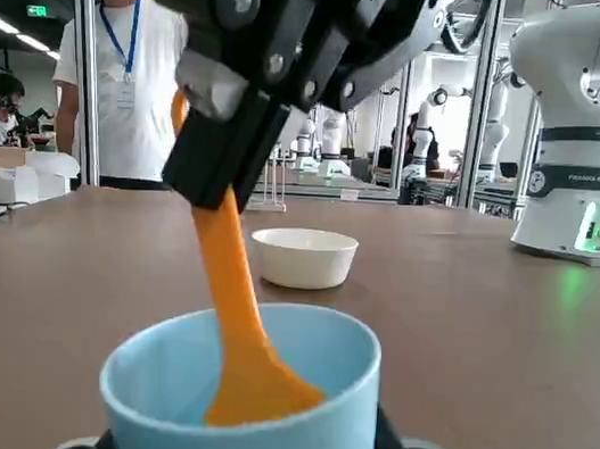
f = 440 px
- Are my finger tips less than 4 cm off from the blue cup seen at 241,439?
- no
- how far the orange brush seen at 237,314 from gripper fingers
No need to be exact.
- approx. 4 cm
